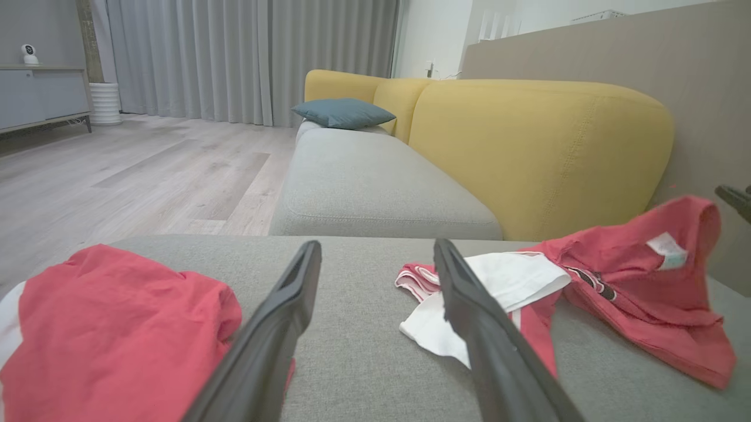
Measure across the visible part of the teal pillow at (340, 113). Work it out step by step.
Actual span ≈ 58.2 cm
Endpoints: (297, 113), (391, 113)
Span in the image = 391 − 297 = 94 px
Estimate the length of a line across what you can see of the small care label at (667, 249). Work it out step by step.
Actual span ≈ 4.0 cm
Endpoints: (661, 234), (675, 268)
Span in the image = √((675 − 661)² + (268 − 234)²) = 37 px
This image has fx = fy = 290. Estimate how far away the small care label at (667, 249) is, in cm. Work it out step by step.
Distance = focal length × actual span / span in the image = 290 × 4.0 / 37 = 31.4 cm
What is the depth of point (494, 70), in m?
1.42
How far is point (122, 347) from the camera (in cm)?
20.4
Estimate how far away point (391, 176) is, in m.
0.82
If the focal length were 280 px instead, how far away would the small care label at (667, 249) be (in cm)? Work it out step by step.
Distance = focal length × actual span / span in the image = 280 × 4.0 / 37 = 30.3 cm
